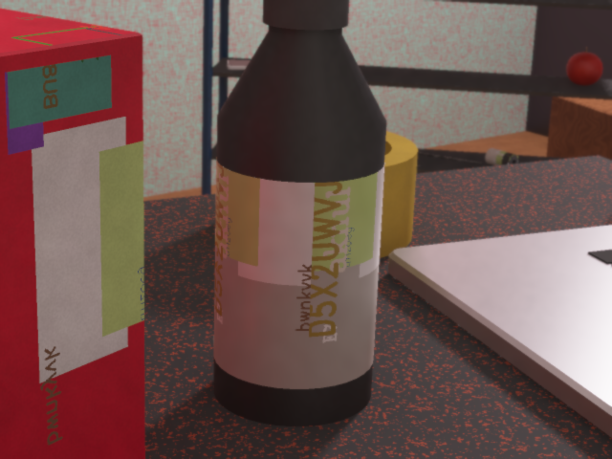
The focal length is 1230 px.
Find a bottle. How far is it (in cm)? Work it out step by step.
Pixel: (297, 225)
Edges: (215, 210), (380, 214)
Size in the image = √((380 − 215)² + (214 − 210)²) = 165 px
True size ≈ 5.9 cm
Distance = focal length × true size / size in the image = 1230 × 5.9 / 165 = 44.0 cm
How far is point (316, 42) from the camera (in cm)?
41.8
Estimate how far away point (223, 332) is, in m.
0.449
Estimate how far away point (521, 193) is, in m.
0.743
